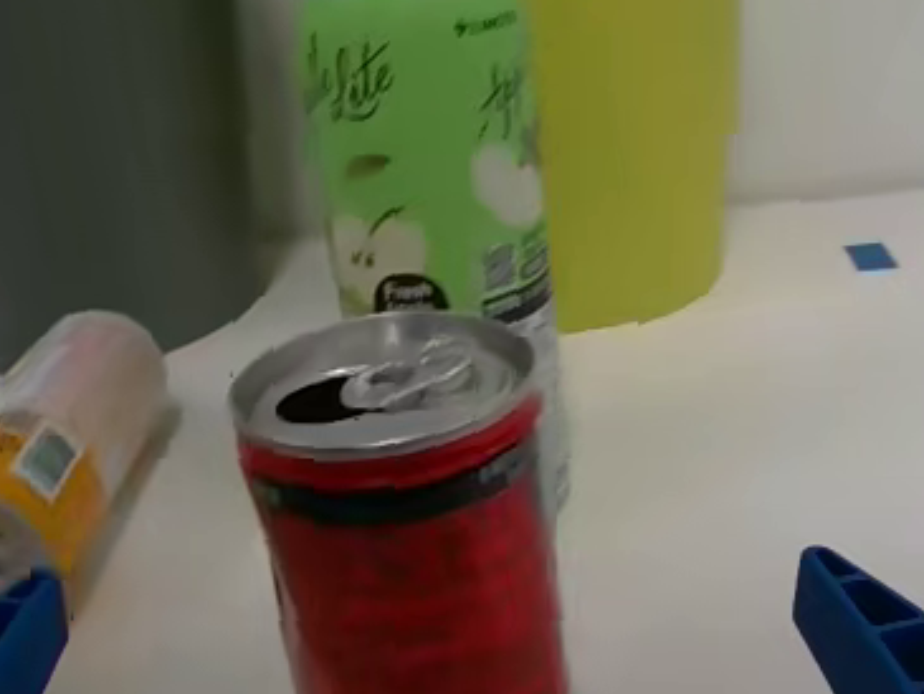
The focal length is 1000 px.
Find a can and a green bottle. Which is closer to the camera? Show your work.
Can: at (398, 507), depth ≈ 14.8 cm
Green bottle: at (421, 102), depth ≈ 24.5 cm
Depths: 14.8 < 24.5
Closer to the camera: can
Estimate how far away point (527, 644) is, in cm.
16.7
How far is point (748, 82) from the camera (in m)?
0.55
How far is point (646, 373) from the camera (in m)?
0.39
